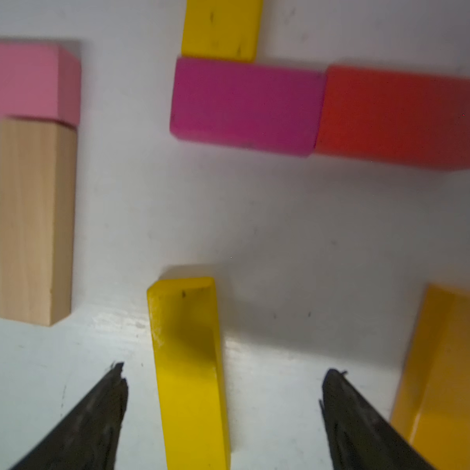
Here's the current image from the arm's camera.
Question: Identify the one nearer the gripper fingertips: the red short bar at (405, 118) or the amber bar at (454, 366).
A: the amber bar
B: the red short bar
Answer: A

Question: How far is the magenta short bar at (242, 106) in front of your fingers, counting only the gripper's forward direction?
A: 3.1 centimeters
B: 9.9 centimeters
C: 5.6 centimeters
D: 17.5 centimeters
Answer: C

Question: Which side of the fingers is the magenta short bar at (242, 106) on, and how far over (centimeters)?
Answer: Right 0.5 centimeters.

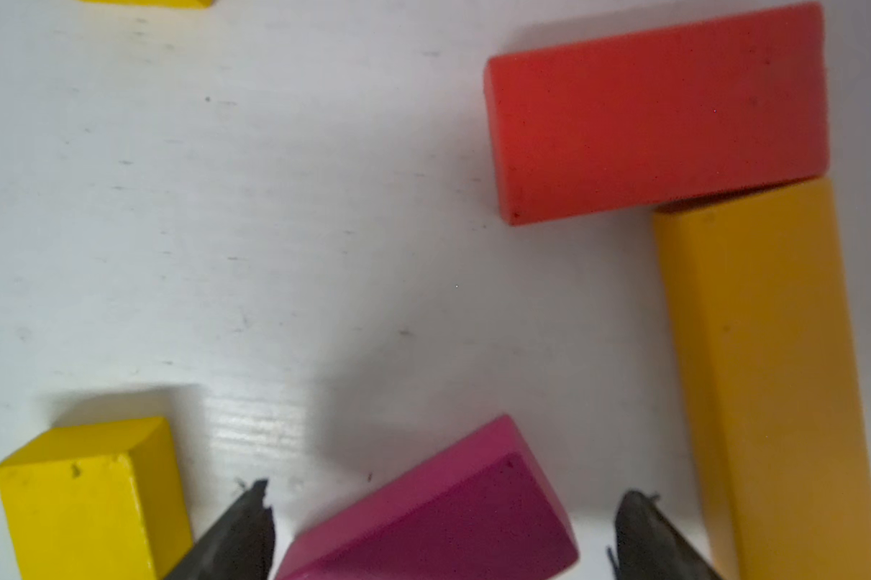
Question: Identify the one nearer the gripper fingertips: the tilted magenta block at (425, 550) or the amber block at (774, 403).
A: the tilted magenta block
B: the amber block
Answer: A

Question: How far is the red block at (657, 112) in front of your fingers, counting only the gripper's forward direction?
A: 1.4 centimeters
B: 0.7 centimeters
C: 2.8 centimeters
D: 0.3 centimeters
Answer: C

Question: Which side of the fingers is the red block at (657, 112) on, and how far over?
A: left 3.7 centimeters
B: right 3.7 centimeters
Answer: B

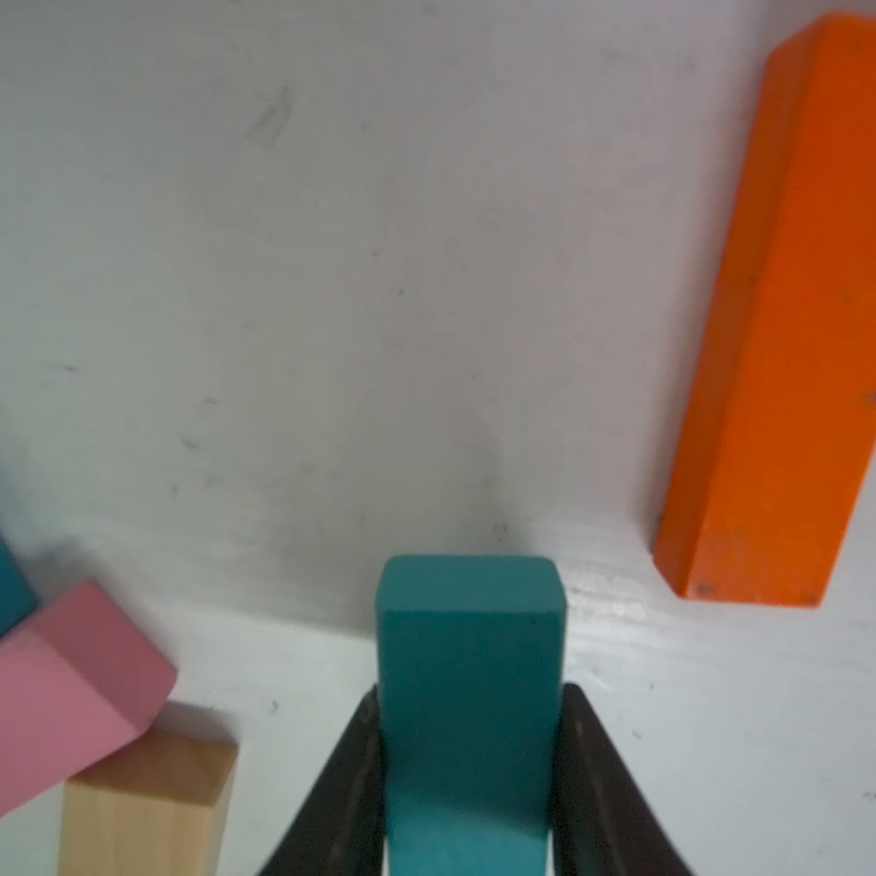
Question: Identify the one nearer the gripper fingertips: the short teal block at (468, 668) or the orange block at (828, 319).
A: the short teal block
B: the orange block
Answer: A

